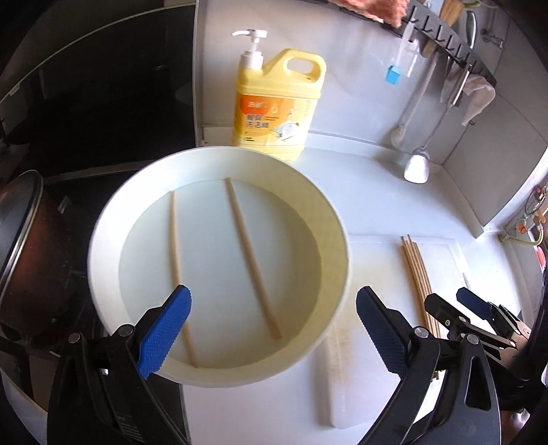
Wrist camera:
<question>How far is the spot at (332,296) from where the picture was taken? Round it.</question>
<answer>21 cm.</answer>
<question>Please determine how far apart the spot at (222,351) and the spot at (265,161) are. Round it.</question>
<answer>25 cm.</answer>
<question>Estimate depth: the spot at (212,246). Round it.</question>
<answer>25 cm.</answer>
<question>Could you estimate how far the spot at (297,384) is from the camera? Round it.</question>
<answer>19 cm.</answer>
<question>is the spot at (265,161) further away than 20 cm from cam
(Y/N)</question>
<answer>Y.</answer>
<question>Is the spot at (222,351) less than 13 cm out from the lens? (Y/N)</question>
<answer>N.</answer>
